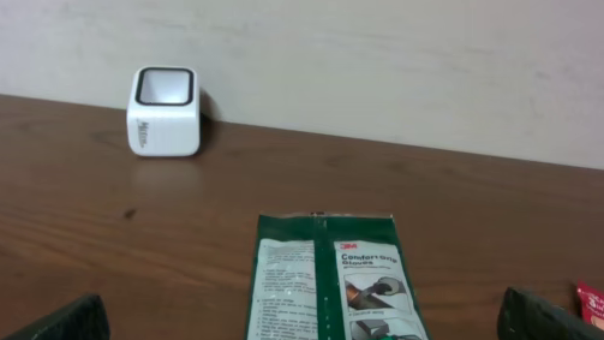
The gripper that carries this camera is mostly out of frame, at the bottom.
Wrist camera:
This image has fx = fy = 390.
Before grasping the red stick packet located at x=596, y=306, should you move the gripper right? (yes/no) yes
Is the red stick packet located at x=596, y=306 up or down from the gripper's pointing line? down
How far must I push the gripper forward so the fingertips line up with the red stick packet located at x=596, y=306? 18.8 cm
